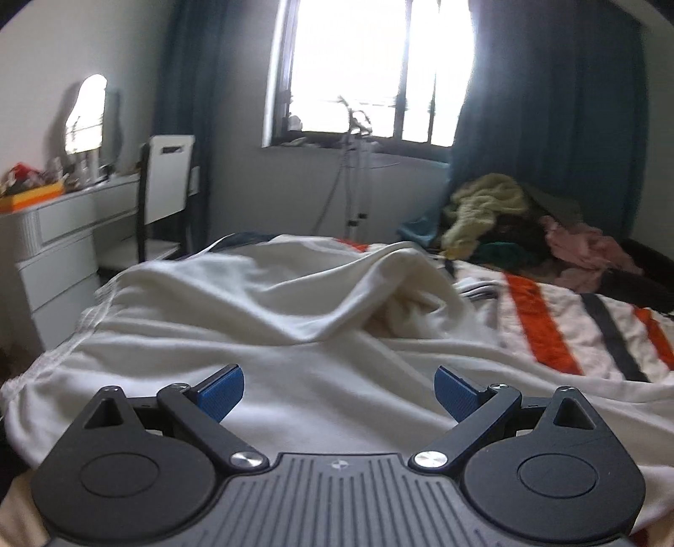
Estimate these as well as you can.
the white garment at (261, 328) depth (meters) = 0.36
Distance (pixel (394, 64), the white garment at (261, 328)) (meters) = 1.95
camera depth of pixel (493, 267) (meters) = 1.28
depth to pixel (129, 300) (meters) = 0.38
pixel (252, 62) z-depth (meters) = 1.54
pixel (394, 64) depth (from camera) (meters) = 1.58
pixel (186, 216) distance from lens (meters) = 1.48
pixel (477, 336) z-depth (meters) = 0.40
